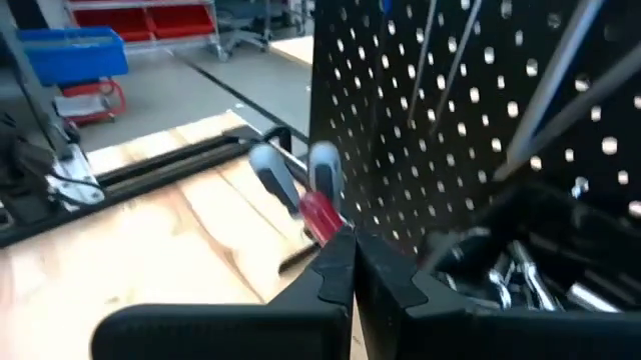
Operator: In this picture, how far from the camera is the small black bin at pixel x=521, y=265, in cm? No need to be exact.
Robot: 19 cm
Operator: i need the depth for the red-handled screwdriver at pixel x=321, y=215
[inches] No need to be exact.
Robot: 10 in
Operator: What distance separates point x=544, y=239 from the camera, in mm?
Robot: 193 mm
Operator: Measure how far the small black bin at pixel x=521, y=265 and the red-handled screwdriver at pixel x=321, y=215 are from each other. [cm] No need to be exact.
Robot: 13 cm
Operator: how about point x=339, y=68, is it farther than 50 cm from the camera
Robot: No
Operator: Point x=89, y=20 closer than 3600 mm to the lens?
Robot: Yes
